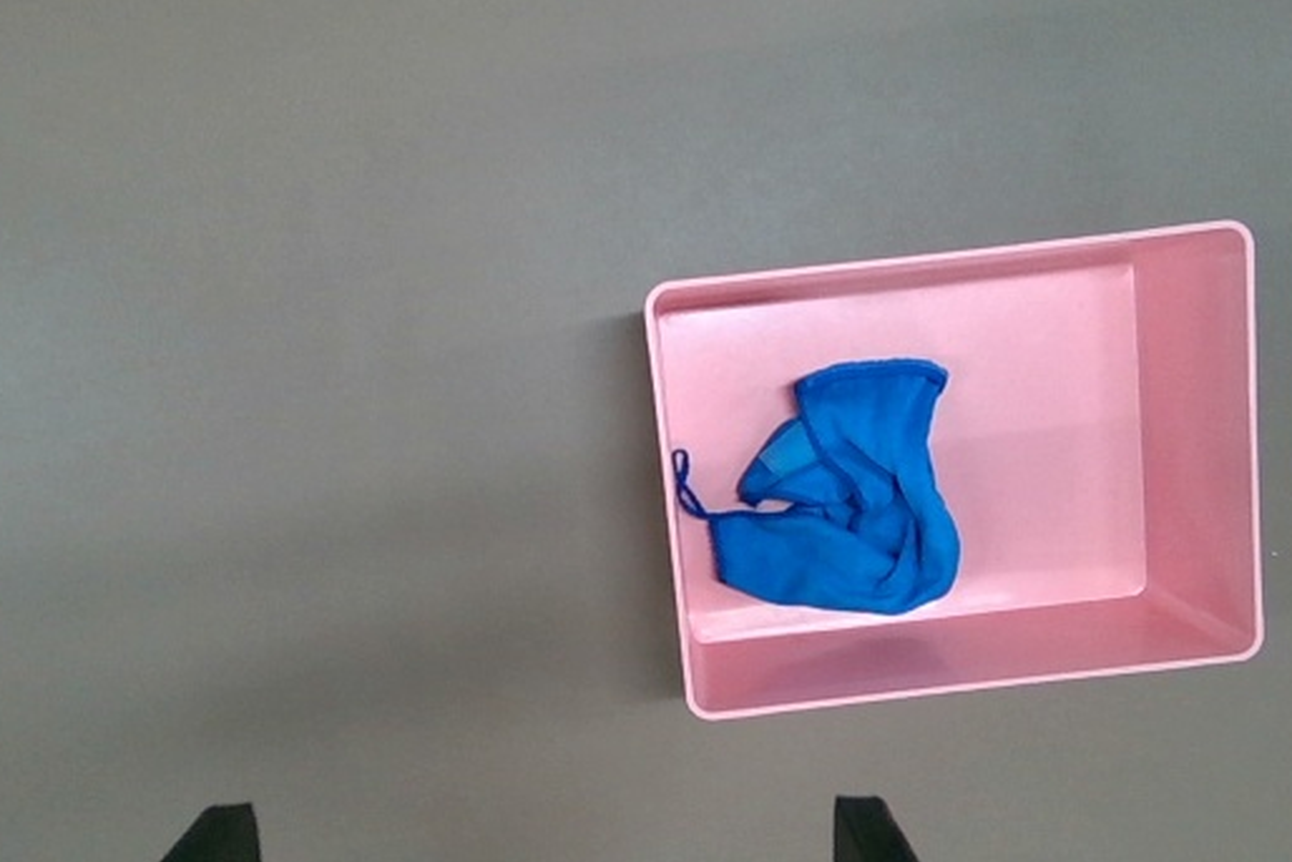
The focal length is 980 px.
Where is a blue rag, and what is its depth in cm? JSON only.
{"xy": [865, 536], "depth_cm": 61.0}
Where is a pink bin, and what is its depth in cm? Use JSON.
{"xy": [1094, 415], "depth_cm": 61.8}
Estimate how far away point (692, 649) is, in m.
0.60
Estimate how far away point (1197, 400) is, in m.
0.57
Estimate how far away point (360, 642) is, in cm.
64.2
